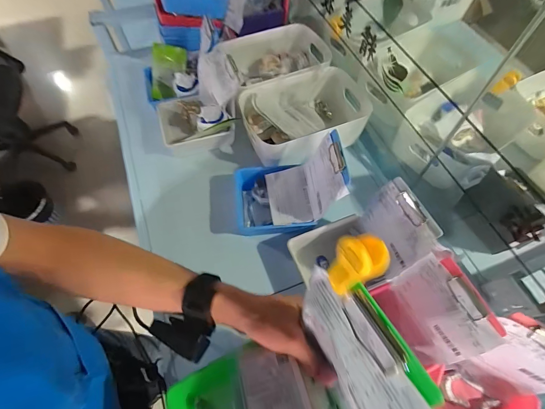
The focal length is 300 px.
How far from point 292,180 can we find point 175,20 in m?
0.516

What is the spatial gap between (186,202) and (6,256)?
434 millimetres

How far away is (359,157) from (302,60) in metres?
0.346

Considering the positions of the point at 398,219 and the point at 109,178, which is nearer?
the point at 398,219

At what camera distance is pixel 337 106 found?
2.660 feet

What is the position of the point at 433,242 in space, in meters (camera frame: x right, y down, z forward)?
(0.253, 0.060, 0.468)

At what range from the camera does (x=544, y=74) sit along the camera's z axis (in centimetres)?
71.5

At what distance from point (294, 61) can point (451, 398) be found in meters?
0.883

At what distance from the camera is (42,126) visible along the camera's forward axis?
5.452ft

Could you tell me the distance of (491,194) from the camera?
0.541m

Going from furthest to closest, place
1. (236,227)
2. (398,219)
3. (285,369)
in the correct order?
(236,227)
(398,219)
(285,369)

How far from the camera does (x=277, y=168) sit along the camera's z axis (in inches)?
27.35

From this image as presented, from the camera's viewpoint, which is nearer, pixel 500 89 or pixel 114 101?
pixel 500 89

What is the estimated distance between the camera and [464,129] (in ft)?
2.363

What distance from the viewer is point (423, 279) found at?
1.615ft

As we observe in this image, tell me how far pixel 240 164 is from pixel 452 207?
1.708 feet

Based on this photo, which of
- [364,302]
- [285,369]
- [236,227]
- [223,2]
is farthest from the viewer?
[223,2]

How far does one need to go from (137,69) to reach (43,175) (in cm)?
122.3

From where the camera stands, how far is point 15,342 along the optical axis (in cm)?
26.4

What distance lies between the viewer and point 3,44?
1931 mm

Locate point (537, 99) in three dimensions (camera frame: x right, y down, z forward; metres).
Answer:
(0.698, -0.276, 0.780)

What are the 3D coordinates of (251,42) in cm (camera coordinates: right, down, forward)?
(-5.7, -44.9, 83.8)

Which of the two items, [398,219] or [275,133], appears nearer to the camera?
[398,219]
